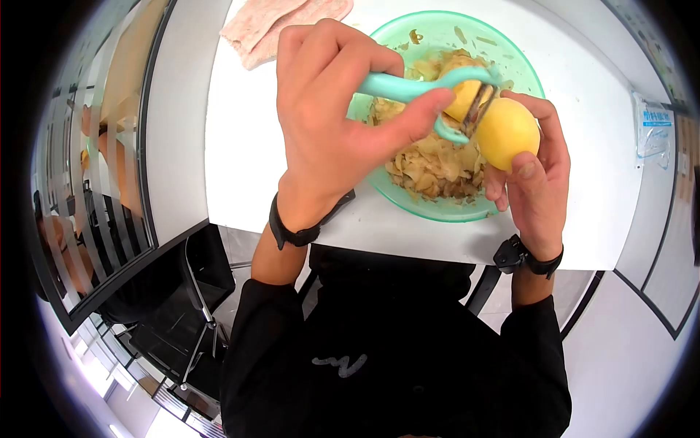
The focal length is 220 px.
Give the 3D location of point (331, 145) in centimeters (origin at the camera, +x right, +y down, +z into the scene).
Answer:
(-2.2, -4.3, 13.0)

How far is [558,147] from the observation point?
0.422 feet

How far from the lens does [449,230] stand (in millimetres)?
308

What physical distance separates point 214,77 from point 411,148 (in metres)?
0.332

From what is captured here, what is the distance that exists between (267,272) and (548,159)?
1.169 feet

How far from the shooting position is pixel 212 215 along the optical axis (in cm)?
32.9

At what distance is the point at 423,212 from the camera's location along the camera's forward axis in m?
0.223

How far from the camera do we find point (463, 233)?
0.308 meters

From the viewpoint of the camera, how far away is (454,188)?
9.43 inches

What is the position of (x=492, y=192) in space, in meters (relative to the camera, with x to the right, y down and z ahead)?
(0.098, -0.019, 0.156)

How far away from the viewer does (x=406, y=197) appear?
0.734 ft

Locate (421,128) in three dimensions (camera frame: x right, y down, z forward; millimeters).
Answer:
(31, -51, 120)

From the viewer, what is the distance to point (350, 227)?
1.047ft

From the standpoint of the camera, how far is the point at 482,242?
313 mm
